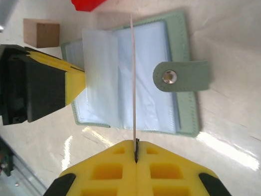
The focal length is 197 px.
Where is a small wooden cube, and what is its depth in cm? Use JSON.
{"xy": [41, 32], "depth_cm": 22.6}
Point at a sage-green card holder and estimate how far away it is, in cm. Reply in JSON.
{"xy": [185, 107], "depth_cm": 16.4}
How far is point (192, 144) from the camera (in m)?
0.173
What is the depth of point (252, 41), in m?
0.132
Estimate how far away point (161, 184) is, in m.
0.057
